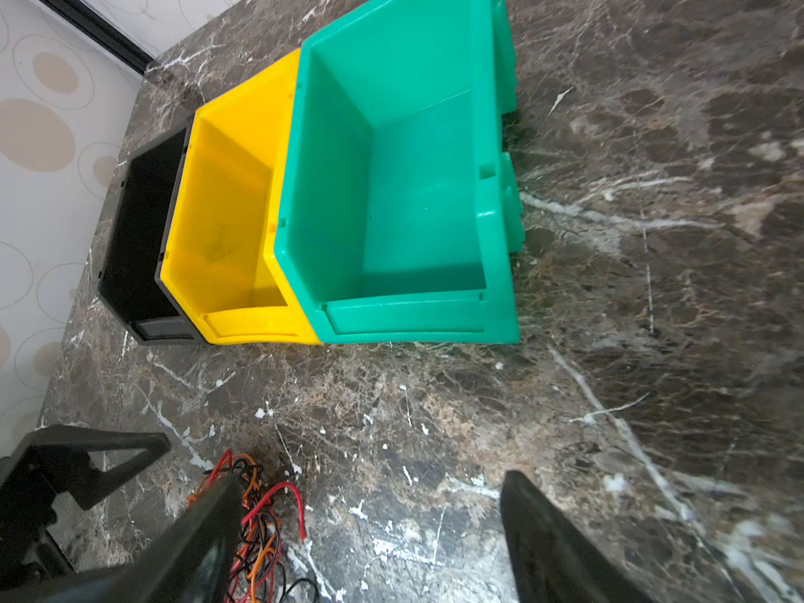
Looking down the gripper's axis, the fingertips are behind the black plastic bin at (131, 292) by 24.2cm.
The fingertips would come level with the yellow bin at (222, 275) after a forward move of 20.0cm.
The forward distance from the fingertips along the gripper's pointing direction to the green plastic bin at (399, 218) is 17.7cm.
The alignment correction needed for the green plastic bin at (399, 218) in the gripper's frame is 2.3cm right and 2.7cm up.
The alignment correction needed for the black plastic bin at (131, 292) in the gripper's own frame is 23.4cm left and 5.7cm down.
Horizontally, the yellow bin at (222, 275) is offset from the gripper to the left.
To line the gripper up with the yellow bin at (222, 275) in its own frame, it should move 12.2cm left and 2.3cm down.
